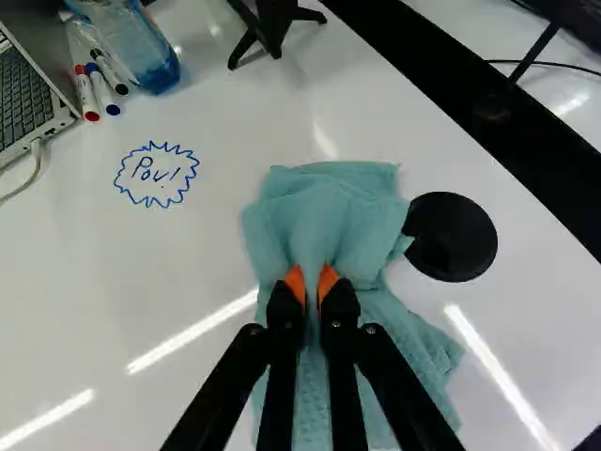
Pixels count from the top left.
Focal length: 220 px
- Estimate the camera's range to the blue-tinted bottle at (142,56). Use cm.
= 26.6
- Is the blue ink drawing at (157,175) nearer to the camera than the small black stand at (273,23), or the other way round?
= small black stand
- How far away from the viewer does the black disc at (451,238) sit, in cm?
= 21.2
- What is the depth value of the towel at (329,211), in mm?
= 205
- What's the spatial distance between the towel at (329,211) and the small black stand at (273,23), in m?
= 0.203
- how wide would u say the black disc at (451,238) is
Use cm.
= 7.7
